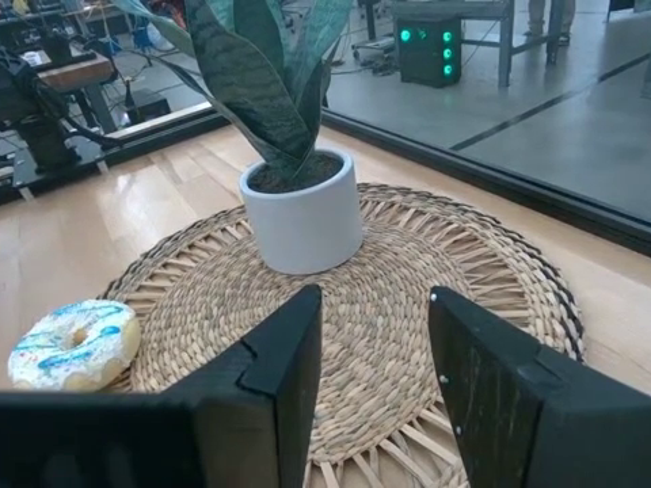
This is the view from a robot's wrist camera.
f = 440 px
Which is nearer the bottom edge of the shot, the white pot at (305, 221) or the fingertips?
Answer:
the fingertips
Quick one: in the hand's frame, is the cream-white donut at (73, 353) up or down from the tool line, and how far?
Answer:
down by 11.6 cm
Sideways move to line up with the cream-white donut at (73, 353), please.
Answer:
left by 18.5 cm
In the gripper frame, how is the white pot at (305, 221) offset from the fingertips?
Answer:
left by 3.3 cm; down by 4.9 cm; forward by 22.7 cm
